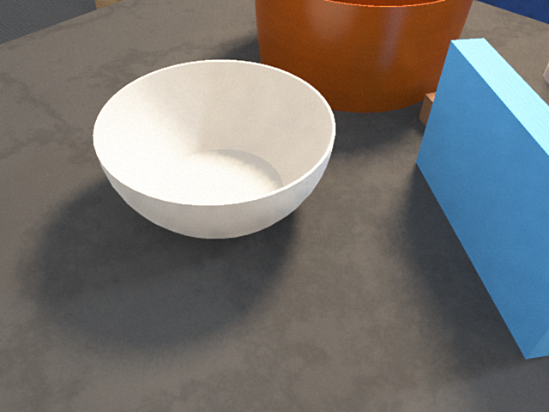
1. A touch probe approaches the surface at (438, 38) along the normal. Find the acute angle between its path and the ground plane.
~3°
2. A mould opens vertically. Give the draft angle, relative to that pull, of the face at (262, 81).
~9°
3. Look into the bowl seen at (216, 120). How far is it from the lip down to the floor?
~59 mm
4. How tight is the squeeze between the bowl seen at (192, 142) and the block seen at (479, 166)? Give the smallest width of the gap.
~77 mm
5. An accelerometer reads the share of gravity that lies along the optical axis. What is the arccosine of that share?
~44°
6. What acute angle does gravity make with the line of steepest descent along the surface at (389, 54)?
~3°
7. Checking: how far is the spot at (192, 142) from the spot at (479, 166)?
~204 mm
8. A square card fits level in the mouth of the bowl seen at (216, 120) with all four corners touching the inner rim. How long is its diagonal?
~146 mm
